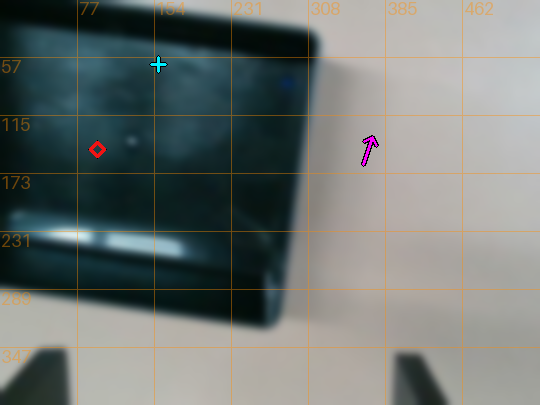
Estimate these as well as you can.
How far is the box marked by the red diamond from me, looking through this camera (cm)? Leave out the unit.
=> 52.1
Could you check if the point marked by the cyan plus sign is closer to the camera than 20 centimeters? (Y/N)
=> N
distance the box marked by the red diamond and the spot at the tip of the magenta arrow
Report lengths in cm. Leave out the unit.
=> 26.0
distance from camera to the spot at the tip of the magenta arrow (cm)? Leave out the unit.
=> 52.1
